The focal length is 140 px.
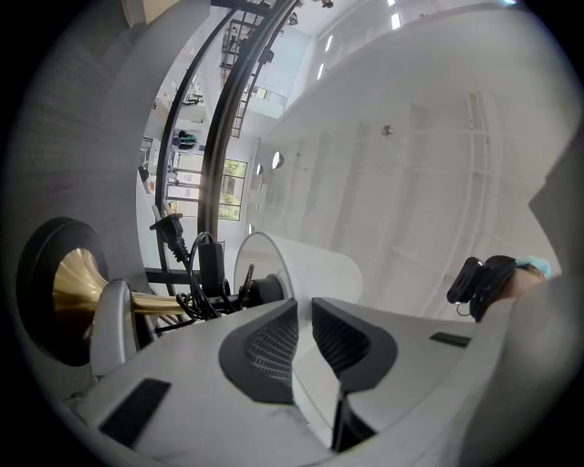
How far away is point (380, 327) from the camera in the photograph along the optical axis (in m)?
0.06

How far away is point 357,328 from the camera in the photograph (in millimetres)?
60

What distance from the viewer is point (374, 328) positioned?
5.7cm

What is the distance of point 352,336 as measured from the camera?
0.06 m

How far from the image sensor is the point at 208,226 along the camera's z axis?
0.47 m

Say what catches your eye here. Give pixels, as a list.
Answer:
- white shade (310, 265)

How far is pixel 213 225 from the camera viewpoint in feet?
1.62

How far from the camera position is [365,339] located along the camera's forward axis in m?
0.05
